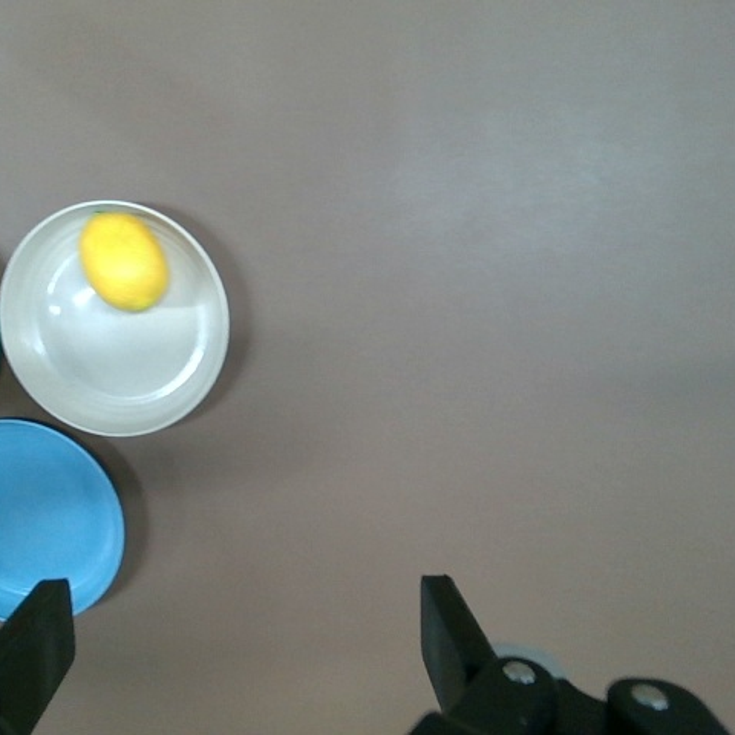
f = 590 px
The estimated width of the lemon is 60mm.
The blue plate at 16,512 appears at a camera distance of 544mm.
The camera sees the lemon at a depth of 446mm.
